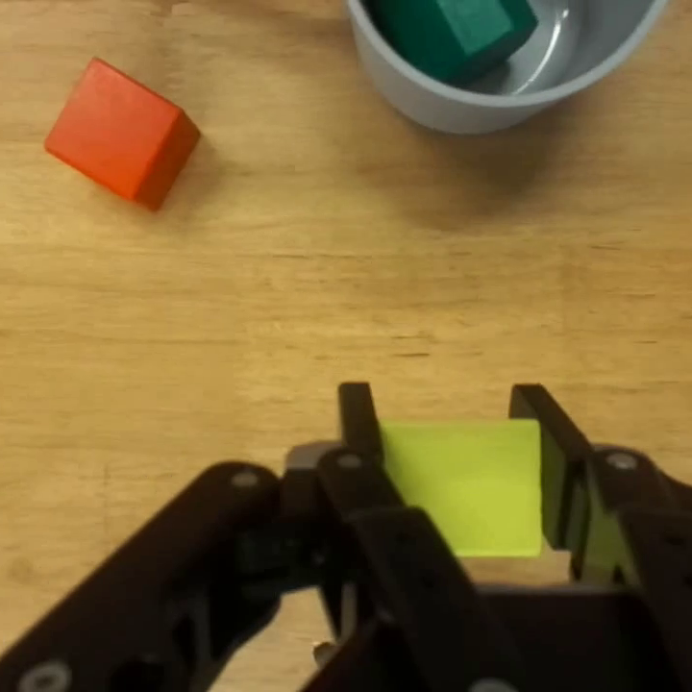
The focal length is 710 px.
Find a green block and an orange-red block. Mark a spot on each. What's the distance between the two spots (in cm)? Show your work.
Green block: pixel (464, 33), depth ≈ 19.6 cm
Orange-red block: pixel (119, 134), depth ≈ 21.4 cm
Offset across the image ≈ 10.3 cm
Depth offset = 21.4 − 19.6 = 1.8 cm
Total distance = √(offset across the image² + depth offset²) = √(10.3² + 1.8²) = 10.5 cm
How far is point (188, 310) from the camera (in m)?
0.25
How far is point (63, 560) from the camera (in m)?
0.26
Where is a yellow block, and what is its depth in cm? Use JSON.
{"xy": [464, 490], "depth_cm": 14.6}
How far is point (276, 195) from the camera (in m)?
0.24
